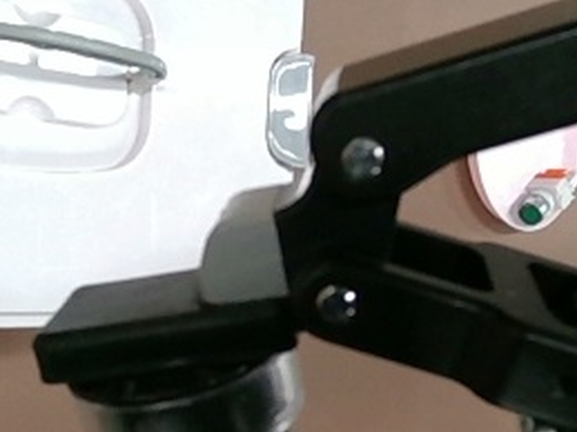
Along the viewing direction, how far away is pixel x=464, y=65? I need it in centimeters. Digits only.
10.6

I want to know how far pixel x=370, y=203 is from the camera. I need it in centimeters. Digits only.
11.4

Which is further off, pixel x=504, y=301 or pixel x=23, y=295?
pixel x=23, y=295

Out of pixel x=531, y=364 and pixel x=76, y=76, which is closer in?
pixel x=531, y=364

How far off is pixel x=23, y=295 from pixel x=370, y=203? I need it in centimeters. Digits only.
30.9

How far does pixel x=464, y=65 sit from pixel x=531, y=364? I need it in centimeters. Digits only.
4.2

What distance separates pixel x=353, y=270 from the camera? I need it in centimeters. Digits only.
11.5

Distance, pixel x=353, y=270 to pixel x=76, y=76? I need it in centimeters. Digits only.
32.0

